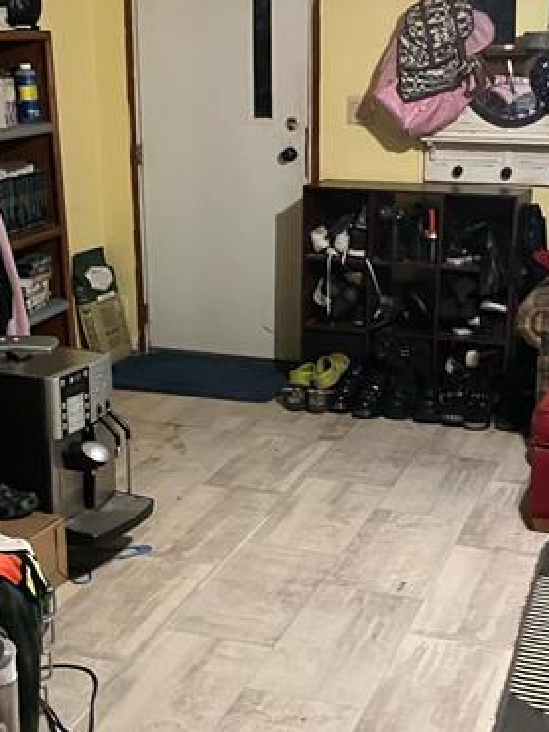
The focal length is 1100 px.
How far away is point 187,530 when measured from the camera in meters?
3.66

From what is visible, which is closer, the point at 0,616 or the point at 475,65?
the point at 0,616

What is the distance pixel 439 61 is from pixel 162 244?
5.49ft

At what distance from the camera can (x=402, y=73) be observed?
5.00 meters

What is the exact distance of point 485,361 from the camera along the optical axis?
486 centimetres

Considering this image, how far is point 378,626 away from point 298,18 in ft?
10.5

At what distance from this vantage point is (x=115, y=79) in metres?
5.54

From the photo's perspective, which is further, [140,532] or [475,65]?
[475,65]

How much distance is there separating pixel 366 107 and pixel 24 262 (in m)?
1.82

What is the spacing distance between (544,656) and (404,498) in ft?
3.79

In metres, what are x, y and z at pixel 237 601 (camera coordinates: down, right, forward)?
(0.68, -0.11, 3.19)

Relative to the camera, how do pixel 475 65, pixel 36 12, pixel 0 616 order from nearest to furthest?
1. pixel 0 616
2. pixel 36 12
3. pixel 475 65

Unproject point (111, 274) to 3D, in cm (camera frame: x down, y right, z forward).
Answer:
(-46, -83, 559)

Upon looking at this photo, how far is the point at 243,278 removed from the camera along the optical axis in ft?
18.3

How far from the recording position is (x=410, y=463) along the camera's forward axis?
4.30m

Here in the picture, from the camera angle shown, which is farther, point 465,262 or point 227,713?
point 465,262

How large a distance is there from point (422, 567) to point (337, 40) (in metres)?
2.79

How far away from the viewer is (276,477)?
4.14 metres

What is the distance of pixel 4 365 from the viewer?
328 cm

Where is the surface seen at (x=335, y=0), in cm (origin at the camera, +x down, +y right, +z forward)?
(-169, 28, 513)

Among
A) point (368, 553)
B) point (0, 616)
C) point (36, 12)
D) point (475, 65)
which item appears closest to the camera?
point (0, 616)

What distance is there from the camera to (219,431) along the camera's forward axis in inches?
182

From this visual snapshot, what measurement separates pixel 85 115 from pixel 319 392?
1.87m
